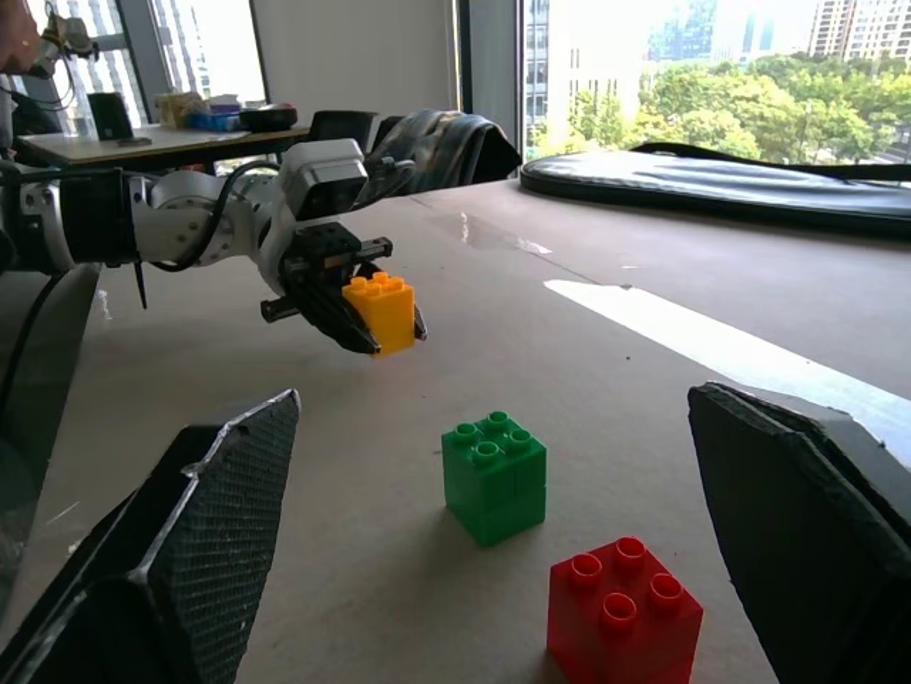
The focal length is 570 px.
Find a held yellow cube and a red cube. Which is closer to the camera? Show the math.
Held yellow cube: at (382, 309), depth ≈ 35.3 cm
Red cube: at (621, 613), depth ≈ 15.4 cm
Compare the depths: 15.4 < 35.3
Closer: red cube
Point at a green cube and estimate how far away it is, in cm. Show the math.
Position in the image: (493, 475)
Endpoints: (491, 412), (499, 542)
Apparent size = √((499 − 491)² + (542 − 412)²) = 130 px
Real size ≈ 5.2 cm
Distance = focal length × real size / apparent size = 570 × 5.2 / 130 = 22.8 cm
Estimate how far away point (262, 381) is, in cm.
35.0
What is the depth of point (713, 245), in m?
0.52
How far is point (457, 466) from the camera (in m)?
0.23
